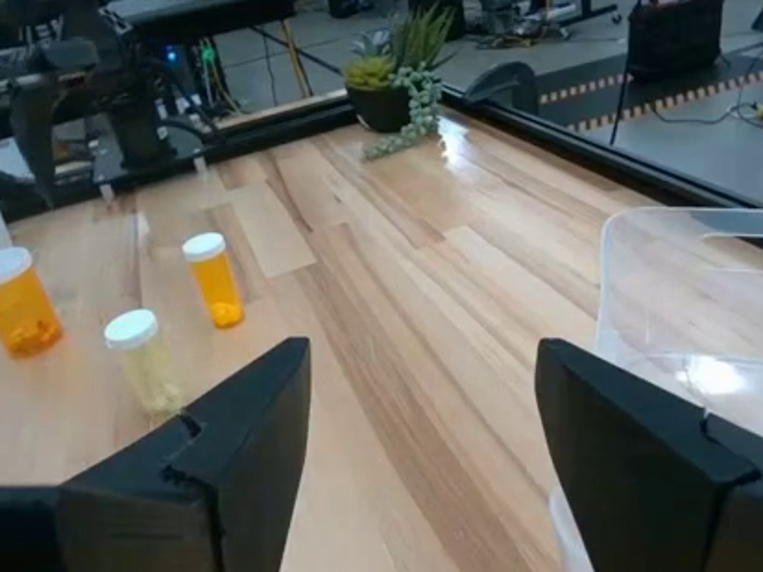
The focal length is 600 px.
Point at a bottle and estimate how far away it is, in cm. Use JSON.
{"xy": [204, 251], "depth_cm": 37.4}
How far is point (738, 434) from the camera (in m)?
0.07
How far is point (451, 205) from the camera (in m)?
0.51
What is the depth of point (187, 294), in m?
0.45
